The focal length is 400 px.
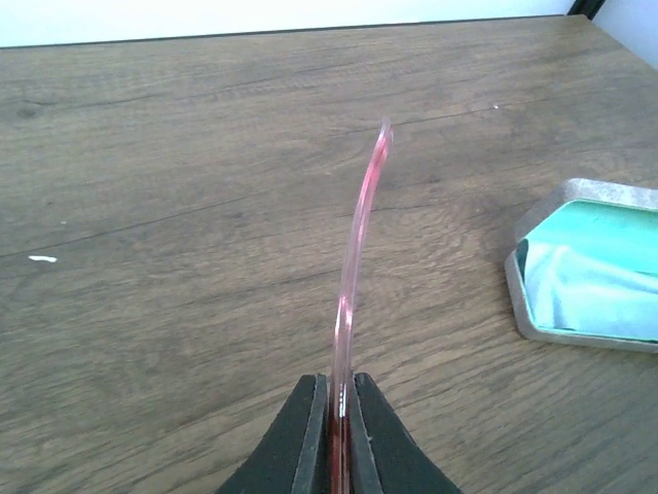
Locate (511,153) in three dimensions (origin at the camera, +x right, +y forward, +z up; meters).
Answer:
(0.172, 0.386, 0.093)

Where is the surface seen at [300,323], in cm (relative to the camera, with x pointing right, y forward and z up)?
(-2.0, 25.2, -4.6)

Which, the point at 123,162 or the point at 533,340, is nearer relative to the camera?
the point at 533,340

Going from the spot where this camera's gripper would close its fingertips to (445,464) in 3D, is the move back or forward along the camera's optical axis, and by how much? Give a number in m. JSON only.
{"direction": "forward", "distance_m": 0.123}

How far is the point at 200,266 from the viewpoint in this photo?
26.4cm

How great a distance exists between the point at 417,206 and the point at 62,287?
254mm

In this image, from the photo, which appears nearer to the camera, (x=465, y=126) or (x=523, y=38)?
(x=465, y=126)

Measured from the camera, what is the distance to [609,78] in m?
0.511

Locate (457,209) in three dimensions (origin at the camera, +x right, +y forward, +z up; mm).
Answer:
(102, 331, 34)

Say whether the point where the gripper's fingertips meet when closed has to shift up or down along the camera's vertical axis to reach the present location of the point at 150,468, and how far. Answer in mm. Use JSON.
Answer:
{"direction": "down", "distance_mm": 72}

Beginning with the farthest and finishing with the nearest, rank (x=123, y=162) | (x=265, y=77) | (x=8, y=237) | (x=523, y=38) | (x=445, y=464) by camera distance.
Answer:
(x=523, y=38), (x=265, y=77), (x=123, y=162), (x=8, y=237), (x=445, y=464)

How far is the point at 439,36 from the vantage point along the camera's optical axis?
19.76 inches

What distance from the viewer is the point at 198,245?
27.2cm

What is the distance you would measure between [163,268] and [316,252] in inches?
3.96

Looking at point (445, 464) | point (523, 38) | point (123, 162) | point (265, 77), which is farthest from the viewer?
point (523, 38)

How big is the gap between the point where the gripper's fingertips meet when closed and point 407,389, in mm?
158

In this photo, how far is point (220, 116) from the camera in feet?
1.147

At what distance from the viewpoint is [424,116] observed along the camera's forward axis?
0.398m

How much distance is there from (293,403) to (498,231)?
29.0cm

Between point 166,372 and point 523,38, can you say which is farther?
point 523,38

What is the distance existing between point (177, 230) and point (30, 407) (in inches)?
5.04

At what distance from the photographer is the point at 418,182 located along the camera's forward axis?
34.2 cm

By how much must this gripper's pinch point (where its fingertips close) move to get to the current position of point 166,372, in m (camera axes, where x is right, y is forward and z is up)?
(-0.093, 0.127, -0.033)

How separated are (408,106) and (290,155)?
14.6 cm

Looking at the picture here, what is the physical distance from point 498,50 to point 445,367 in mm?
436

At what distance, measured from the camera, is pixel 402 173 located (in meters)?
0.345

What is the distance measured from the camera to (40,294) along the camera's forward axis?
23.5 centimetres
